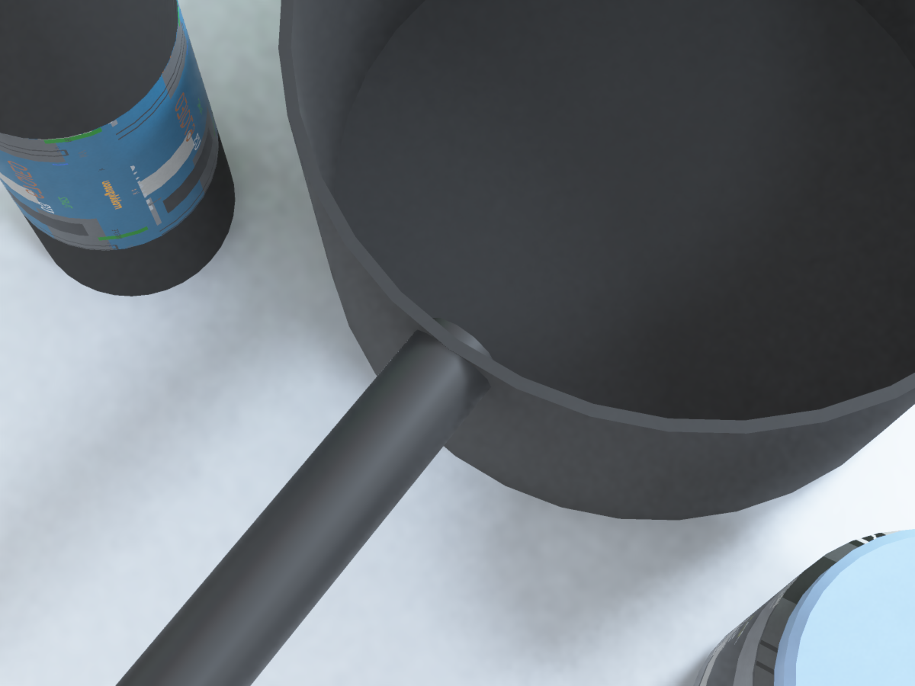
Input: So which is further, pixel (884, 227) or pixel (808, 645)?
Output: Pixel (884, 227)
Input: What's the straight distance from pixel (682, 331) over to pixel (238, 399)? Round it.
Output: 13cm
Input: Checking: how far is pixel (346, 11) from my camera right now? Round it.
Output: 48cm
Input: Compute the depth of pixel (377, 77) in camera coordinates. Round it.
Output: 53cm
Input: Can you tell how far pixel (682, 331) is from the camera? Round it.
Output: 50cm
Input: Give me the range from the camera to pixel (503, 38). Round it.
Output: 53cm
